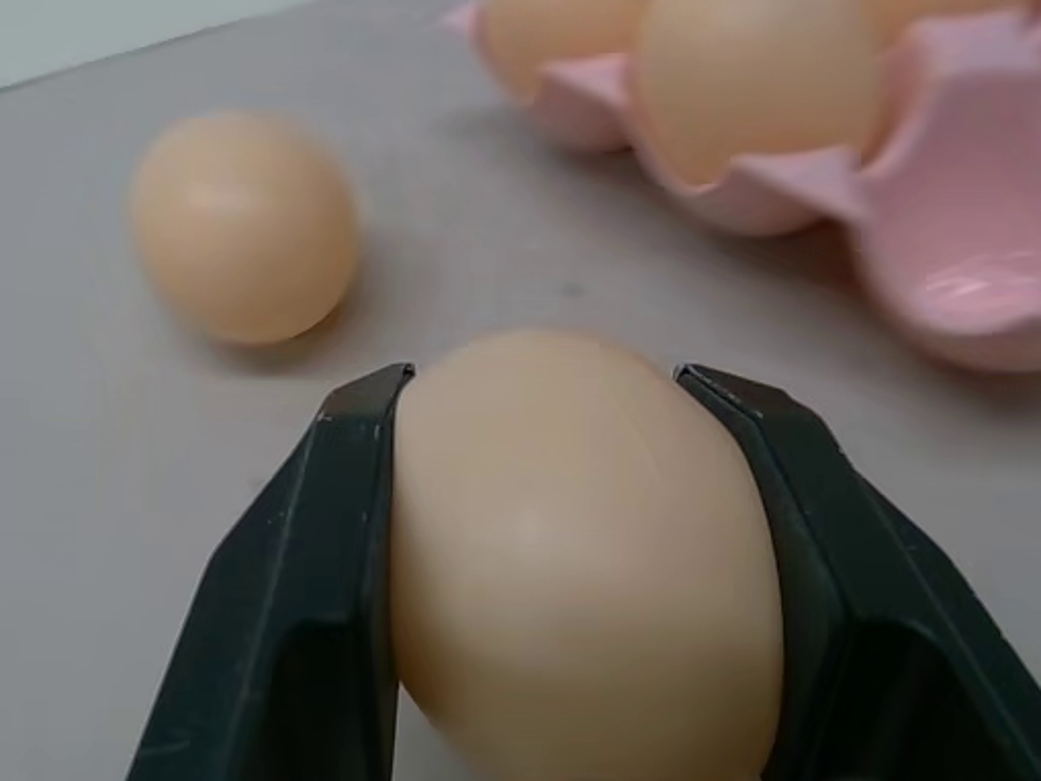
> Estimate depth: the egg @ column 244, row 205. Tell me briefly.
The camera sees the egg @ column 244, row 205 at a depth of 124 mm.
> From this photo, how wide is the egg @ column 244, row 205? Tell me briefly.
The real-world width of the egg @ column 244, row 205 is close to 36 mm.
